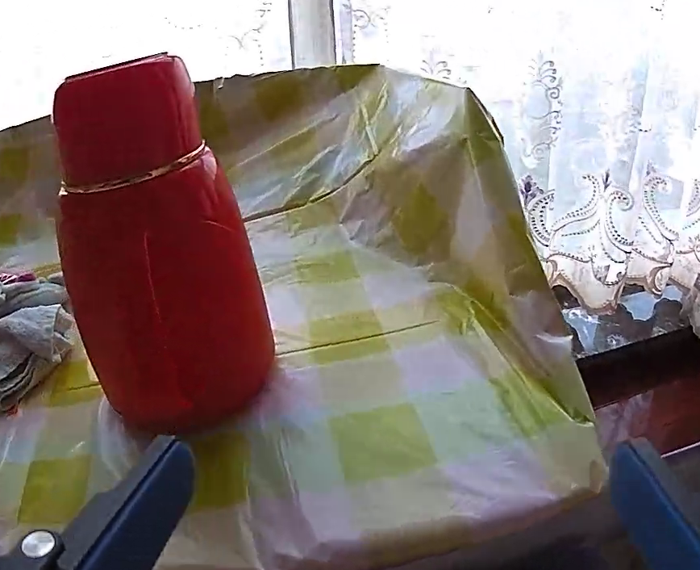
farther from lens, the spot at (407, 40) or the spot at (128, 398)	the spot at (407, 40)
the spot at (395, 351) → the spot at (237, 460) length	0.144 meters
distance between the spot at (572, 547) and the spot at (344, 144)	0.510 meters
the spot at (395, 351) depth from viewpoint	0.371 meters
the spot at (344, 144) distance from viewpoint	0.609 meters
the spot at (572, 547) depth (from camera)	0.305 meters
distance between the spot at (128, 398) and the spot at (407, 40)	0.695 meters
